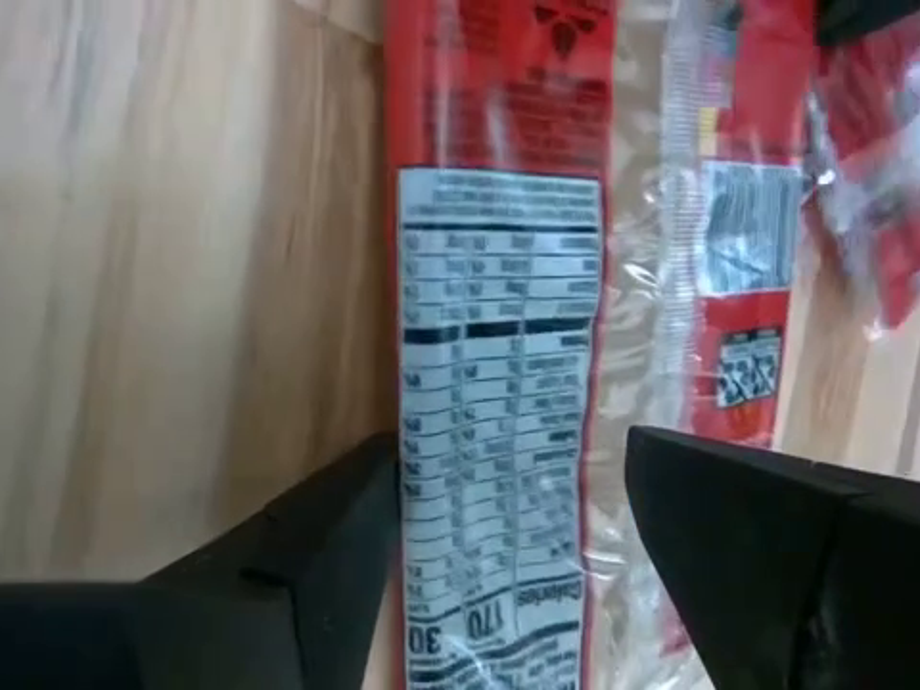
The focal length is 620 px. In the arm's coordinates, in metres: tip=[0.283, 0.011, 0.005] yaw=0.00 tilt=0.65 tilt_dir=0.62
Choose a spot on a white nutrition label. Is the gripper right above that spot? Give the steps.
White nutrition label: pixel (491, 365)
Spot straight below the gripper: (506, 459)
Offset right in the picture ~ -0.005 m
Offset up in the picture ~ 0.017 m
Picture right, in the arm's axes = (cos(yaw), sin(yaw)) = (cos(0.00), sin(0.00)) = (1.000, 0.000)
Picture up, in the arm's axes = (-sin(yaw), cos(yaw)) = (0.000, 1.000)
Move = offset right * picture right + offset up * picture up = -0.005 * (1.000, 0.000) + 0.017 * (0.000, 1.000) = (-0.005, 0.017) m
New position = tip + move = (0.283, 0.011) + (-0.005, 0.017) = (0.278, 0.028) m
Distance to move = sqrt((-0.005)**2 + 0.017**2) = 0.018 m
Lined up (within 0.02 m)? 0.018 < 0.02, so yes
